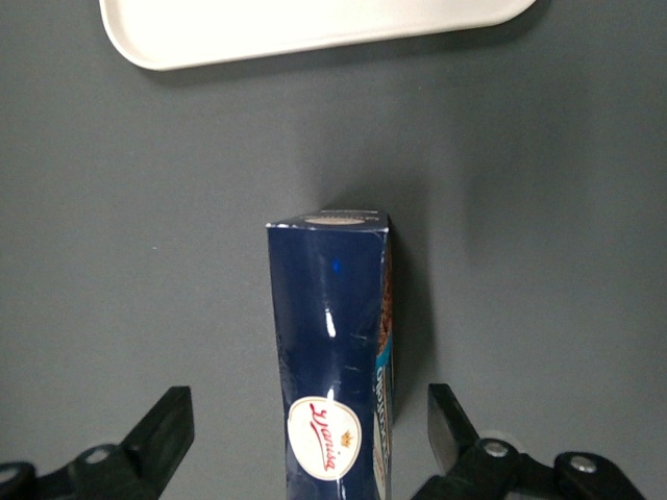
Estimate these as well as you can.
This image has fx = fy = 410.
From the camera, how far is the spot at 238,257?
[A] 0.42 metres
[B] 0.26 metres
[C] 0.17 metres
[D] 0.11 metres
B
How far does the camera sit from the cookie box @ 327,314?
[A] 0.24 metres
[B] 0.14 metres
B
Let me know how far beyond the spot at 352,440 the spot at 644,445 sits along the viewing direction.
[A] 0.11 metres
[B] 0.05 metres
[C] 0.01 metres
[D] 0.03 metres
A
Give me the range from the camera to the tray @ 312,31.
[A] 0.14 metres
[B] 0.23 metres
B
